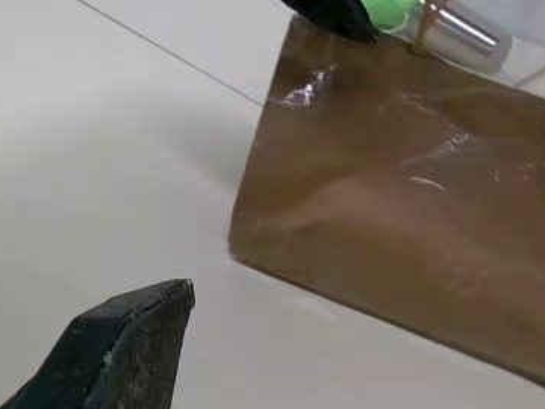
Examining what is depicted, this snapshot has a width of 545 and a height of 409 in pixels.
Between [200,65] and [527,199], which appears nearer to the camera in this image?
[527,199]

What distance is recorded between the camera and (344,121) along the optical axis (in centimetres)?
28.0

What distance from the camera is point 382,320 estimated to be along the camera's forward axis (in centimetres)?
29.0

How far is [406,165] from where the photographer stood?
0.893ft

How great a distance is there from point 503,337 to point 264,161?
0.464 feet

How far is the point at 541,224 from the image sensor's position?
0.826 ft

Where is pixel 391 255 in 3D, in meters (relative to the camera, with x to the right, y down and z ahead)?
(0.056, 0.024, 0.279)

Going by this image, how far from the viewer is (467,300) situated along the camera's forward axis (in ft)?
0.88

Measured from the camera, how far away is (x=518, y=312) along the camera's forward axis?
0.26 metres

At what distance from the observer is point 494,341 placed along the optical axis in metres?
0.27

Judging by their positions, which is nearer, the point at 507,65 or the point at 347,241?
the point at 347,241

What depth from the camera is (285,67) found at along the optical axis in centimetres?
28.6

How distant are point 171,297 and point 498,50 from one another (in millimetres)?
518

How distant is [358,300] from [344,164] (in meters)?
0.07

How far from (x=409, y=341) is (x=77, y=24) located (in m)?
0.41

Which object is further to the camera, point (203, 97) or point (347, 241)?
point (203, 97)

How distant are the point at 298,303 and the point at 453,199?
0.09 meters

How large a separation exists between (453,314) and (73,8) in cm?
44.9

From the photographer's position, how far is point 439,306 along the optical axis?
27.5 centimetres

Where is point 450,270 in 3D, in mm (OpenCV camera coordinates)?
(82, 31, 269)

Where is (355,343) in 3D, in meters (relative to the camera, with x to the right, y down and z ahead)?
(0.039, 0.066, 0.278)
